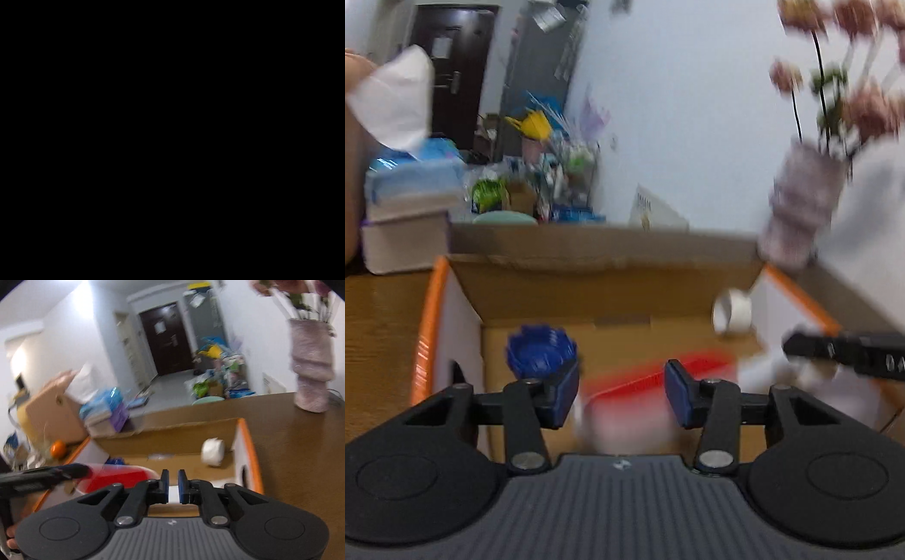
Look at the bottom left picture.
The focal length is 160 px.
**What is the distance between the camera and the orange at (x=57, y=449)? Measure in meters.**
0.43

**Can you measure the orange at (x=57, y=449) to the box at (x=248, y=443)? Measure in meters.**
0.54

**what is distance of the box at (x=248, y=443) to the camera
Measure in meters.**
0.19

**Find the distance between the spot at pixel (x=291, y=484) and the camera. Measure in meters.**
0.19

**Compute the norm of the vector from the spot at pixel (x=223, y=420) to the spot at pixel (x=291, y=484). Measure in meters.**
0.15

